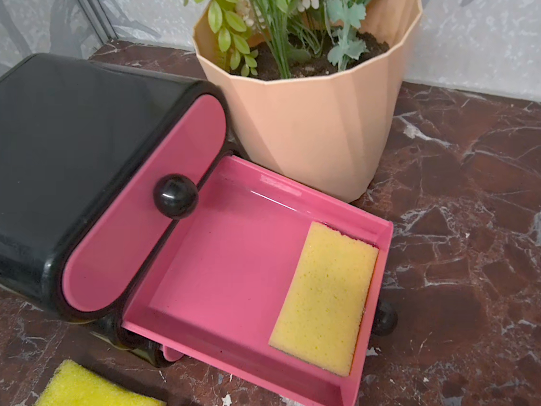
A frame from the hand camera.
distance camera the round black knob at (175, 188)
About 22.4 centimetres.
Can you estimate how wide the round black knob at (175, 188) actually is?
About 2.9 centimetres.
